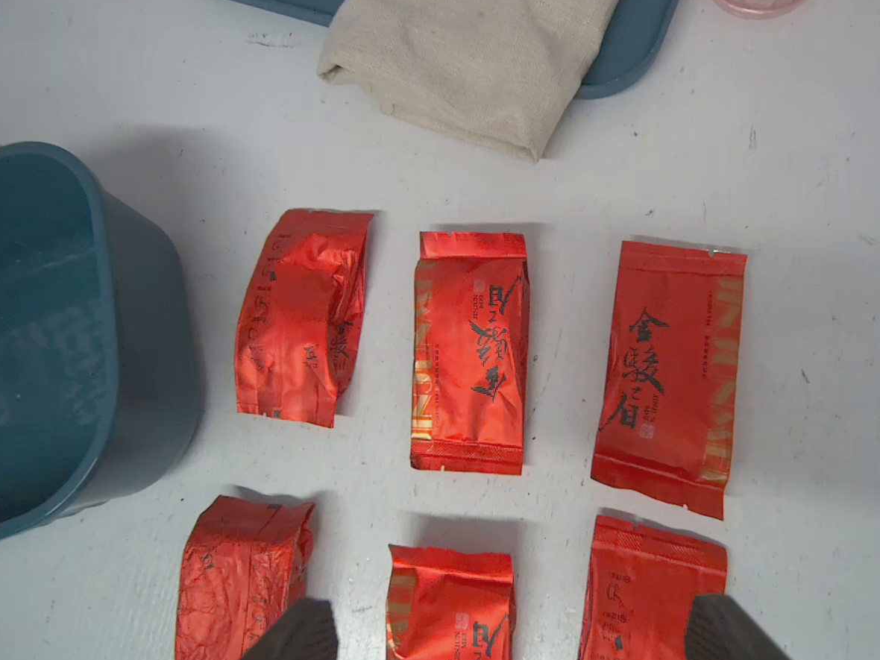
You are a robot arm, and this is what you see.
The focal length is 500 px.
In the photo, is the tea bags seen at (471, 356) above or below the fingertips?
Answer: above
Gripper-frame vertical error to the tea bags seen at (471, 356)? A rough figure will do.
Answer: down by 3 centimetres
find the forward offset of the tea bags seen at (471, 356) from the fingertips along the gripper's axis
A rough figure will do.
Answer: approximately 13 centimetres
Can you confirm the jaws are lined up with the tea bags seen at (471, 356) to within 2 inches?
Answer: yep
